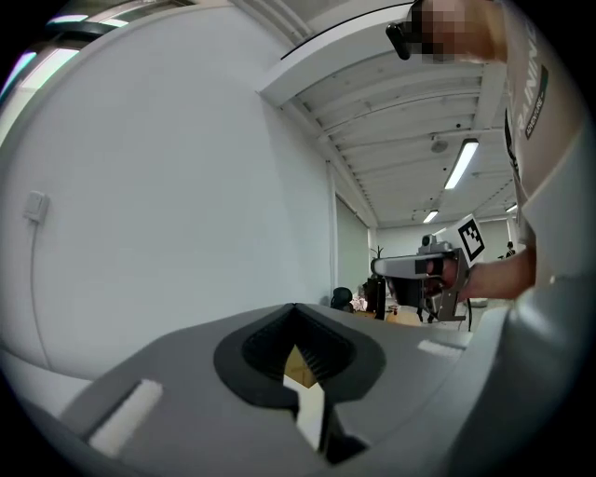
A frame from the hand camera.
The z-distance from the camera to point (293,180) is 1.0 meters.
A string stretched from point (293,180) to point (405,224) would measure 5.2 meters.
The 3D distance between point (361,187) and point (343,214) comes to 0.8 meters.
